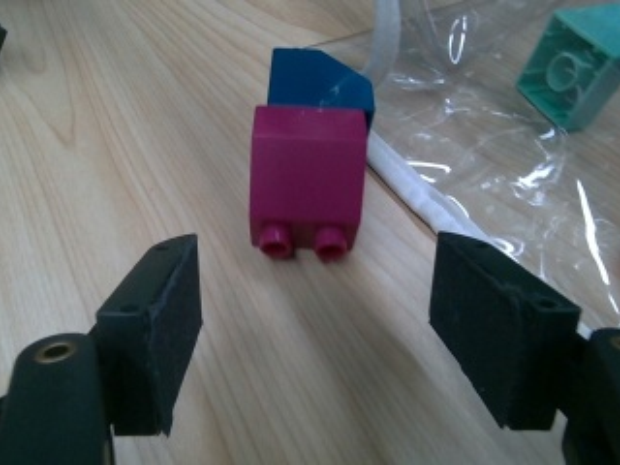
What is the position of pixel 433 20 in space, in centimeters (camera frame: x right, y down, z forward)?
(6.0, -10.4, 21.0)

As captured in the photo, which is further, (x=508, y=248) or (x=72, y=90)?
(x=72, y=90)

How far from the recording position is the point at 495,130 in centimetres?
16.7

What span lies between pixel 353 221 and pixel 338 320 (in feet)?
0.094

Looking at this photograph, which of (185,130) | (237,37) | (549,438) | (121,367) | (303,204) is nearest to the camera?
(121,367)

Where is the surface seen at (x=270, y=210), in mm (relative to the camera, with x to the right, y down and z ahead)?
(-12, -7, 123)

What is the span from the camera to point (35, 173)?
0.140 meters

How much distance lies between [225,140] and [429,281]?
0.087 m

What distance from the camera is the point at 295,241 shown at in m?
0.129

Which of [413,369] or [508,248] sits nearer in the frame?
[413,369]

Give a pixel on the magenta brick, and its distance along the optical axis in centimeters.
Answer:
[309, 175], 12.1 centimeters

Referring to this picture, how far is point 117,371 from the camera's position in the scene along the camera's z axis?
63 millimetres

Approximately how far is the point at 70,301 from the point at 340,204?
8.2cm

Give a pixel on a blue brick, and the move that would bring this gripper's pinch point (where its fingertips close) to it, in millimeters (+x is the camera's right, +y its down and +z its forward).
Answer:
(318,88), offset (1, -50, 14)

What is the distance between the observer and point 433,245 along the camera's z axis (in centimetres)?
13.6

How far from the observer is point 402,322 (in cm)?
12.0

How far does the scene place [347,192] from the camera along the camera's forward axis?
0.405 ft

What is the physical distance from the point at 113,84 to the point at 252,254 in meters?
0.102

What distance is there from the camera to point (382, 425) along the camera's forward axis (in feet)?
0.344
